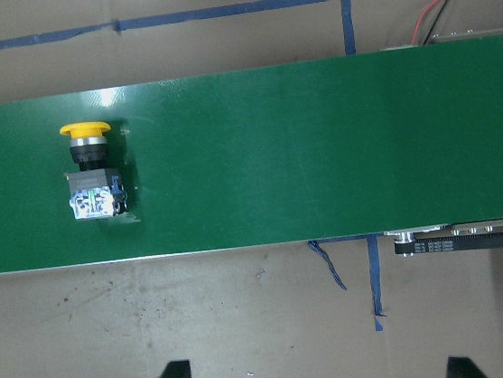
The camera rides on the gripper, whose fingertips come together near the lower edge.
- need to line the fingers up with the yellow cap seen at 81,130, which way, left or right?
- Left.
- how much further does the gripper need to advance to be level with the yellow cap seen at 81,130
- 20.3 cm.
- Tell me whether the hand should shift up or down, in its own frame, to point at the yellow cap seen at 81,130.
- Up.
